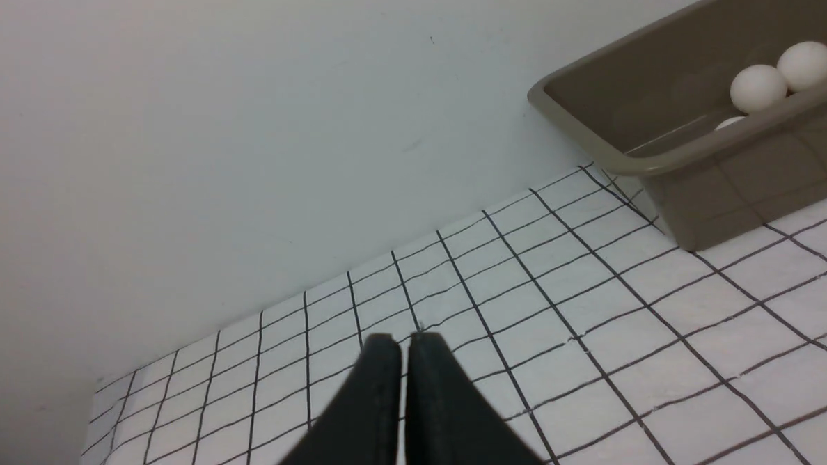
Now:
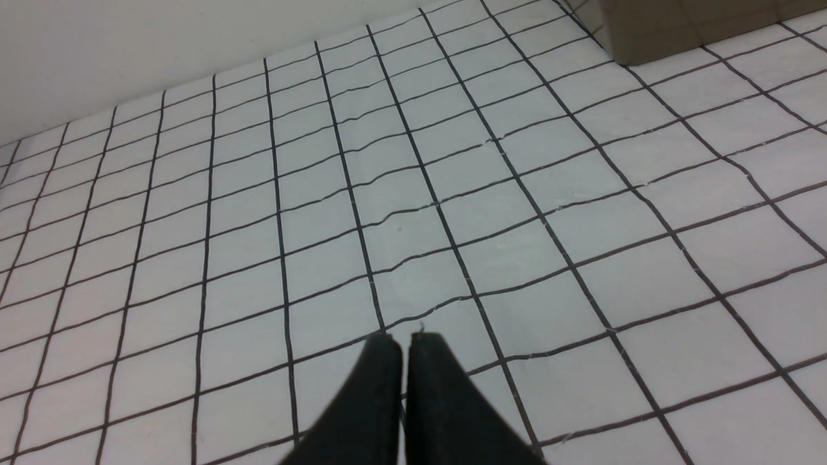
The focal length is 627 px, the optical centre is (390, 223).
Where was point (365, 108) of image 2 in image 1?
[445, 313]
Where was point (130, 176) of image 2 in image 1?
[235, 401]
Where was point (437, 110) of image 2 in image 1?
[514, 310]
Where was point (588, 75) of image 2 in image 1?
[657, 264]
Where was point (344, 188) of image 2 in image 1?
hidden
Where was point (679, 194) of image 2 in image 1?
[775, 386]
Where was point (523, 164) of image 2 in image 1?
[610, 362]
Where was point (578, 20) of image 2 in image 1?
[636, 209]
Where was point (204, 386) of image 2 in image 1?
out of view
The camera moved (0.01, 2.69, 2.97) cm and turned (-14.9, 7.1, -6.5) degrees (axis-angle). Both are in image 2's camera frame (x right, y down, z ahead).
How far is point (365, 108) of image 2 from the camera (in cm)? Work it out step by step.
In image 1: (445, 313)
Lens distortion: small
Corrected for the turn = (445, 313) rotated by (14.9, -7.1, 6.5) degrees = (366, 150)
Disparity in y = 150 − 108 = 42 px
Pixels from centre = 150 − 223 = -73 px
Depth = (focal length × move down − pixels from centre × move ahead) / disparity = (627 × 2.69 − (-73) × 2.97) / 42 = (1686.63 − (-216.81)) / 42 = 1903.44 / 42 = 45.3 cm
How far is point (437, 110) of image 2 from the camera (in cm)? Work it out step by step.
In image 1: (514, 310)
Lens distortion: small
Corrected for the turn = (514, 310) rotated by (14.9, -7.1, 6.5) degrees = (433, 155)
Disparity in y = 155 − 110 = 45 px
Pixels from centre = 155 − 223 = -68 px
Depth = (focal length × move down − pixels from centre × move ahead) / disparity = (627 × 2.69 − (-68) × 2.97) / 45 = (1686.63 − (-201.96)) / 45 = 1888.59 / 45 = 42.0 cm
